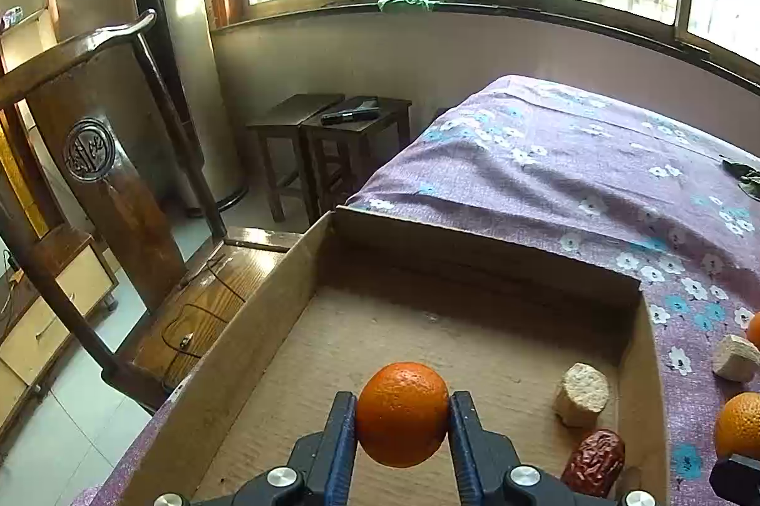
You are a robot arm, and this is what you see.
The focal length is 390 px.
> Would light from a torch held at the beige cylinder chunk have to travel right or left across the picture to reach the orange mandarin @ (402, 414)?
left
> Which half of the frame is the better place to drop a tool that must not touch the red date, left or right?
left
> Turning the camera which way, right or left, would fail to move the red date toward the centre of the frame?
left
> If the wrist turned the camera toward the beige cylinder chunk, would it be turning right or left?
right
